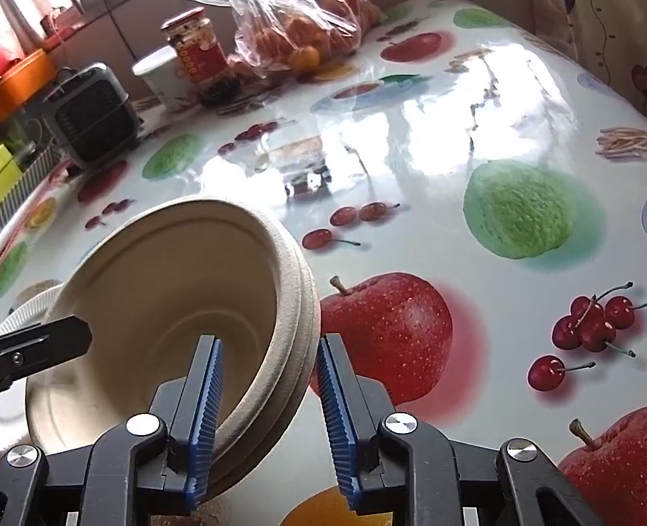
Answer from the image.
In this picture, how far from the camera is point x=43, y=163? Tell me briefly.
61.7 cm from the camera.
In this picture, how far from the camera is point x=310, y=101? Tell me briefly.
42.1 cm from the camera.
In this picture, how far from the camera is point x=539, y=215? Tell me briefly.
22.2 cm from the camera.
